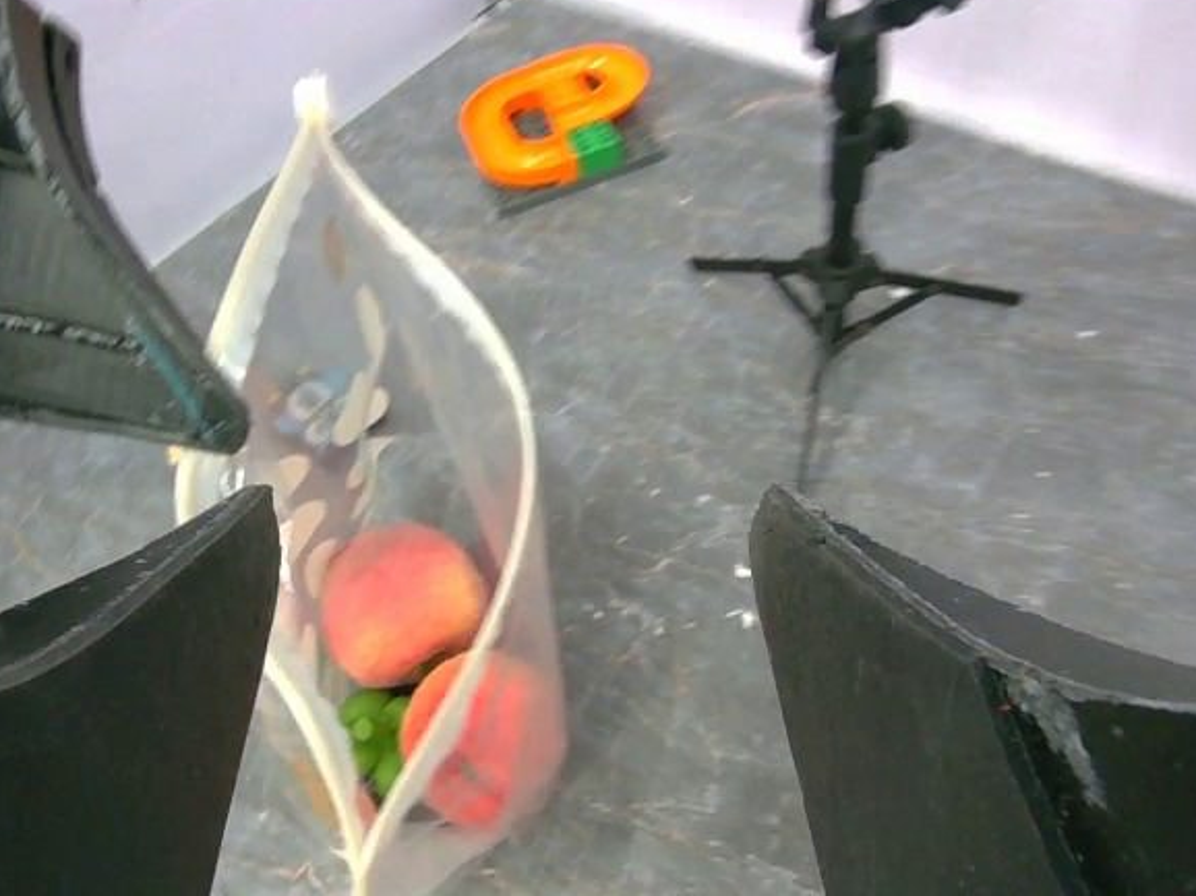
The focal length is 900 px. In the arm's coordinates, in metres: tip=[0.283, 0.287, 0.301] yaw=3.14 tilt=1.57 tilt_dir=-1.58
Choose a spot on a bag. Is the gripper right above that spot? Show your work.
Bag: at (433, 632)
Spot straight below the gripper: (660, 872)
Gap right in the image ≈ -0.080 m
Gap up in the image ≈ 0.080 m
Image right, in the arm's axes = (cos(yaw), sin(yaw)) = (cos(3.14), sin(3.14)) = (-1.000, 0.002)
Image up, in the arm's axes = (-sin(yaw), cos(yaw)) = (-0.002, -1.000)
Move = gap right × image right + gap up × image up = -0.080 × (-1.000, 0.002) + 0.080 × (-0.002, -1.000) = (0.080, -0.080) m
Target = tip + move = (0.283, 0.287) + (0.080, -0.080) = (0.363, 0.207) m
Distance to move = √(0.080² + (-0.080)²) = 0.113 m
Lined up (within 0.02 m)? 0.113 ≥ 0.02, so no
